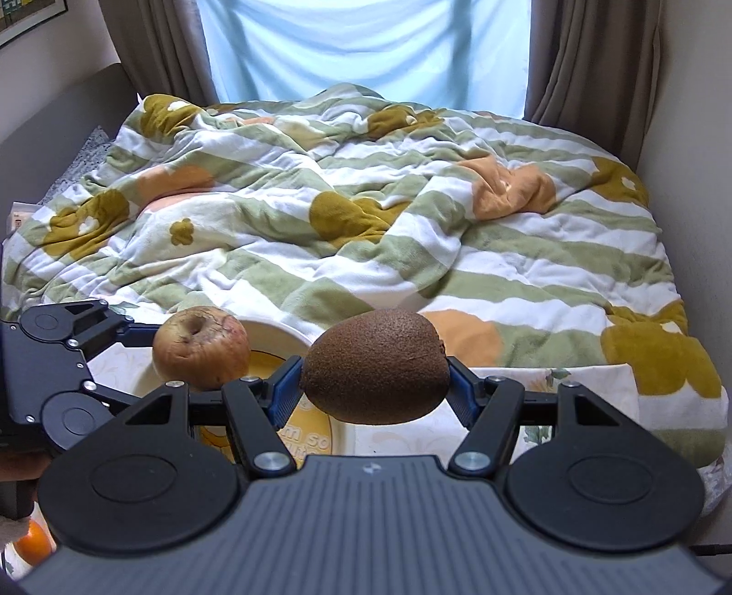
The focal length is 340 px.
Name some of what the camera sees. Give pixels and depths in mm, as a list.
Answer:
- plate [275, 332]: 260 mm
- brown kiwi [375, 366]: 112 mm
- striped quilt [366, 206]: 649 mm

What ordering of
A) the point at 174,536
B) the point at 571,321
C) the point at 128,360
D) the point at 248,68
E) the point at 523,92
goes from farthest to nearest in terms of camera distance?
the point at 248,68, the point at 523,92, the point at 571,321, the point at 128,360, the point at 174,536

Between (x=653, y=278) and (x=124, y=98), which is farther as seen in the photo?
(x=124, y=98)

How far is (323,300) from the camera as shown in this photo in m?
0.465

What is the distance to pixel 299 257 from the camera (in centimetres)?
61.4

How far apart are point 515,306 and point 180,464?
0.492 metres

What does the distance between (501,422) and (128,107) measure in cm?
175.3

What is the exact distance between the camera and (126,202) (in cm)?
75.0

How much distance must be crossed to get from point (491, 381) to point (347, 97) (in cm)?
109.4

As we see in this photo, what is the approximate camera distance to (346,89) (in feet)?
3.381

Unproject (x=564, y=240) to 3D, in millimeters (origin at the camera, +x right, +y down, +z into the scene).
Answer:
(380, -79, 587)

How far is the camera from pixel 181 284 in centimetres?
60.3

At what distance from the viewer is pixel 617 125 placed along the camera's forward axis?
2.813 ft

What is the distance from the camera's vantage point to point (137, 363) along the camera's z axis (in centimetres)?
28.0

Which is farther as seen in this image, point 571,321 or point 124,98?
point 124,98

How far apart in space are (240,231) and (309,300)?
28.1cm

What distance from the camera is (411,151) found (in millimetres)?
794

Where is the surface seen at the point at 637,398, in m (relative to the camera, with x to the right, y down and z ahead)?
(0.220, 0.096, 0.205)
